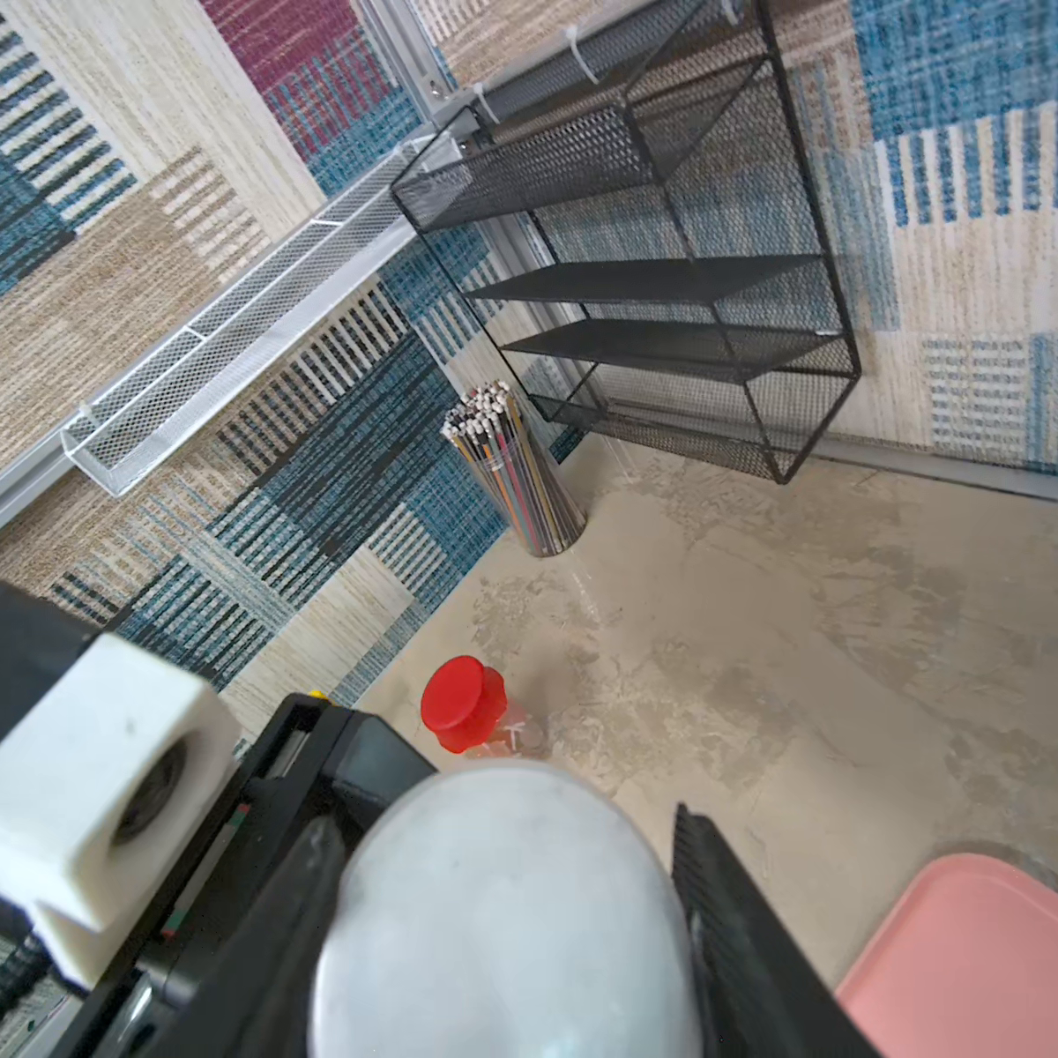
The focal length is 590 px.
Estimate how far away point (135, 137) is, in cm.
53.3
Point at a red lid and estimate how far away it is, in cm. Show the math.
Pixel: (462, 707)
Endpoints: (427, 683), (495, 724)
Size in the image = sqrt((495 - 427)^2 + (724 - 683)^2) = 79 px
Actual size ≈ 7.0 cm
Depth = focal length * actual size / size in the image = 590 * 7.0 / 79 = 52.3 cm
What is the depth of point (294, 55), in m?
0.58
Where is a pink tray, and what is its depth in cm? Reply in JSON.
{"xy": [991, 972], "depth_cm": 30.7}
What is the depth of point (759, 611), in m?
0.51
